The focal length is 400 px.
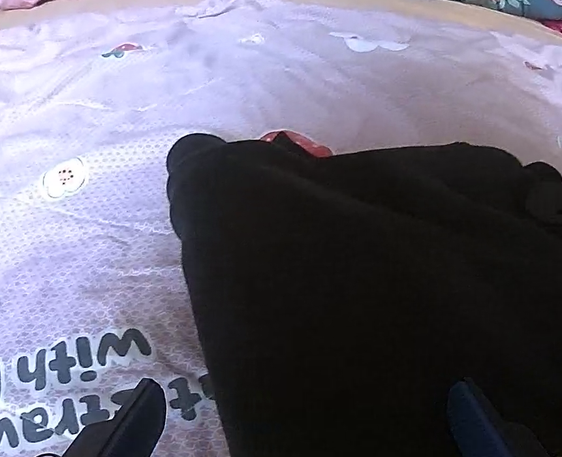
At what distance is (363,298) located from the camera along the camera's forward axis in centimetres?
13.3

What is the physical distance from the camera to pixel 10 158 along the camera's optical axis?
0.263 metres

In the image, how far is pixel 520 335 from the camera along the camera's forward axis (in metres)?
0.123

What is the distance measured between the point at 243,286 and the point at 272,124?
0.185 metres

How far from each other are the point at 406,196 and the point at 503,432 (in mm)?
110

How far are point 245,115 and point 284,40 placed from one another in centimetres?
18.0

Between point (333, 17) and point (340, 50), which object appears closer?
point (340, 50)

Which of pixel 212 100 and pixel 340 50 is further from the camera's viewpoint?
pixel 340 50

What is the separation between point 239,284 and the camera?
14.2 centimetres

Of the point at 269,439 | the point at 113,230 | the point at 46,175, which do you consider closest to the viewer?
the point at 269,439

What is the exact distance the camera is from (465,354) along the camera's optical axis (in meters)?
0.118

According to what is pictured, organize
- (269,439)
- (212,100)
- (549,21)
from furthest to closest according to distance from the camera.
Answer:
1. (549,21)
2. (212,100)
3. (269,439)

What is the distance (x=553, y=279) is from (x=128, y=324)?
0.193 metres

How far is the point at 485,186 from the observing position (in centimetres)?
17.9

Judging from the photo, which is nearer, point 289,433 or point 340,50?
point 289,433

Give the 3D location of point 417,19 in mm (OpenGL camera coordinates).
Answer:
(197, 321, -523)

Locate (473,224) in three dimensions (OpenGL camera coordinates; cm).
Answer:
(8.1, 0.4, -15.7)

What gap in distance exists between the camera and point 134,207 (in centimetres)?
23.3

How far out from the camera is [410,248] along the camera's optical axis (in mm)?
145

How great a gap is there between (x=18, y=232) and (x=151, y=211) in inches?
3.58

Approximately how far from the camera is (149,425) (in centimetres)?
9.7

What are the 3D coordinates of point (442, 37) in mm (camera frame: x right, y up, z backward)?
(211, 265, -469)

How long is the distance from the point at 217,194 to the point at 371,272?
73 mm
